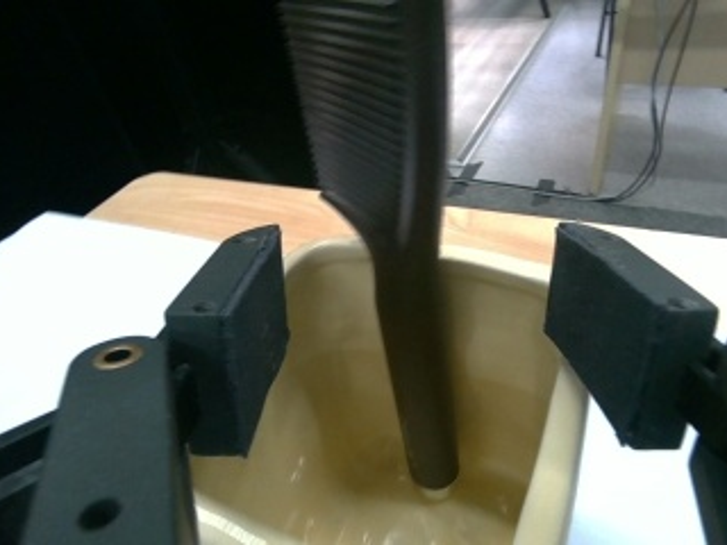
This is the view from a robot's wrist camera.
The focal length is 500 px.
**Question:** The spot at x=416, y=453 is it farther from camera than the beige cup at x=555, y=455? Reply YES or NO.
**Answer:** YES

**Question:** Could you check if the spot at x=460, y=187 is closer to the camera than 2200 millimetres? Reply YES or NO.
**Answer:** YES

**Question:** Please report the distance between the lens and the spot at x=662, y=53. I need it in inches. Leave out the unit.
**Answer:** 43.4

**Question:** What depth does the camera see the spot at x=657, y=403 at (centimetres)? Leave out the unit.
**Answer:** 7.4

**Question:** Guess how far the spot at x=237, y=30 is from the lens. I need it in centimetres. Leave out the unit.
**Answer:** 113.1

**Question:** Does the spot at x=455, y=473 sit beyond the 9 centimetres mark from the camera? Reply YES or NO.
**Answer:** YES

